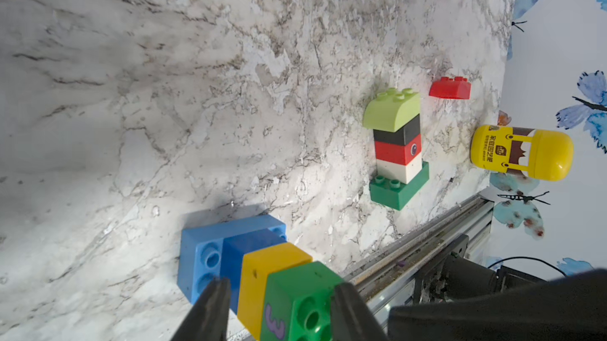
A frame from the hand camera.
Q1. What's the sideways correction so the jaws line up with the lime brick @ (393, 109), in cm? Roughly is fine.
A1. Right: 10 centimetres.

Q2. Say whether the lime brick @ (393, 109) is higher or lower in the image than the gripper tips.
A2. Higher.

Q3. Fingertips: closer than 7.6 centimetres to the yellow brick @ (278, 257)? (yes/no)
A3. Yes.

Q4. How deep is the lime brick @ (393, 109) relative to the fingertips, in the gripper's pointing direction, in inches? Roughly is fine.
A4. ~7 inches.

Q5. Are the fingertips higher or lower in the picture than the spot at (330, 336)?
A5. Higher.

